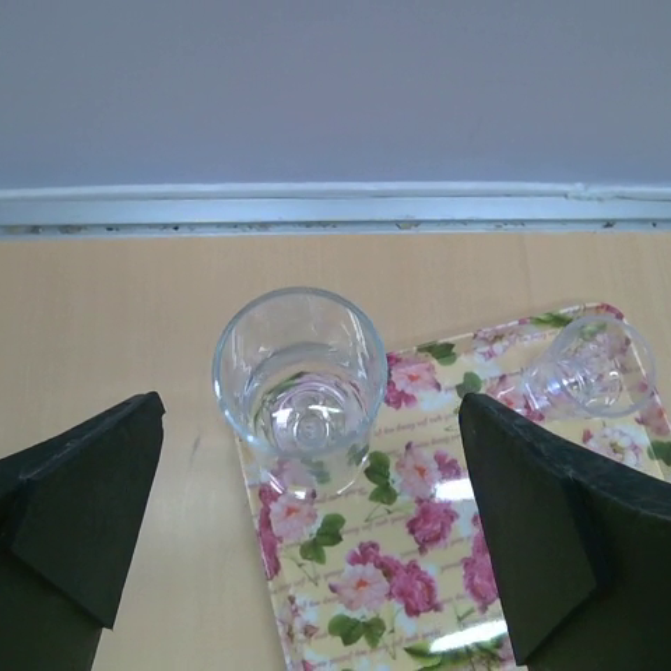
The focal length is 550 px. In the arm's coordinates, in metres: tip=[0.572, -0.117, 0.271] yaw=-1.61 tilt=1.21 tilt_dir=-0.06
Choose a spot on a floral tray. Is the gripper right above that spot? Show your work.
Floral tray: at (379, 573)
Spot straight below the gripper: (307, 477)
Gap right in the picture: about 0.047 m
Gap up in the picture: about -0.062 m
Picture right, in the arm's axes = (cos(yaw), sin(yaw)) = (cos(-1.61), sin(-1.61)) = (-0.039, -0.999)
Picture up, in the arm's axes = (-sin(yaw), cos(yaw)) = (0.999, -0.039)
Move = gap right * picture right + gap up * picture up = 0.047 * (-0.039, -0.999) + (-0.062) * (0.999, -0.039) = (-0.064, -0.045) m
Target = tip + move = (0.572, -0.117) + (-0.064, -0.045) = (0.508, -0.162) m
Distance to move = sqrt((-0.064)^2 + (-0.045)^2) = 0.078 m
Lined up (within 0.02 m)? 0.078 >= 0.02, so no
